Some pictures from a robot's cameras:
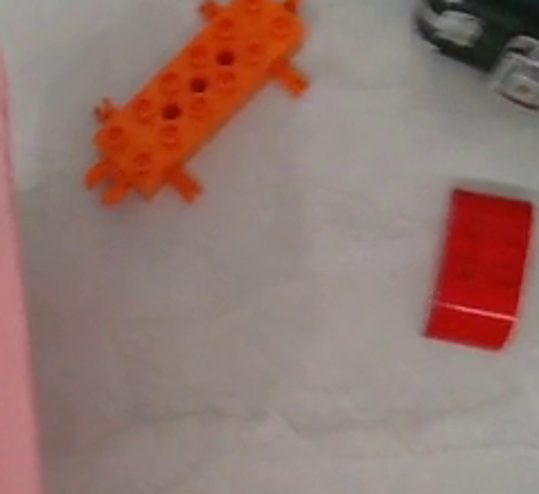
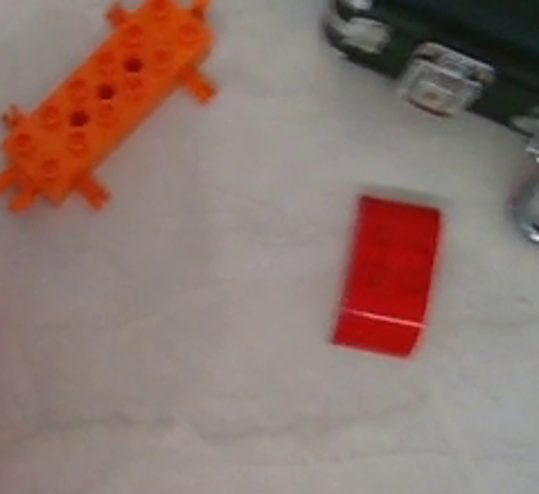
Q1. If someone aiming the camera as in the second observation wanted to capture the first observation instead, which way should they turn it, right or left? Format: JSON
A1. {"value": "left"}

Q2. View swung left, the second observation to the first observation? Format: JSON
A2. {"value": "yes"}

